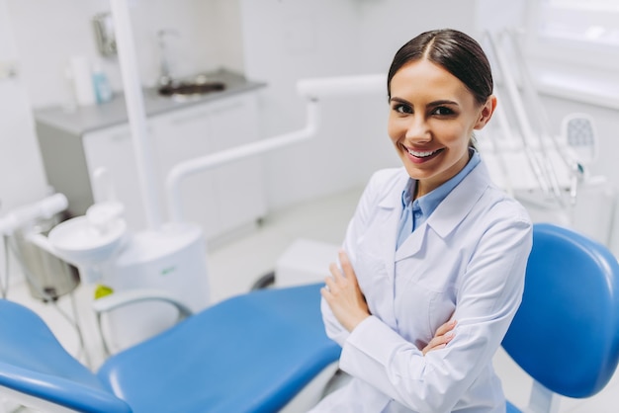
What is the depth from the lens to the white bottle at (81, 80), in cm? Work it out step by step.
Edges: (78, 55), (87, 105)
True span across the line of sight ≈ 24.1 cm
Apparent span = √((87 - 78)² + (105 - 55)²) = 51 px
Focal length ≈ 600 px
Depth = focal length × true span / apparent span = 600 × 24.1 / 51 = 283.5 cm
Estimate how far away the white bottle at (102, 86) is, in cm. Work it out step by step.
Edges: (97, 63), (105, 102)
True span across the line of sight ≈ 19.2 cm
Apparent span = √((105 - 97)² + (102 - 63)²) = 40 px
Depth = focal length × true span / apparent span = 600 × 19.2 / 40 = 288.0 cm
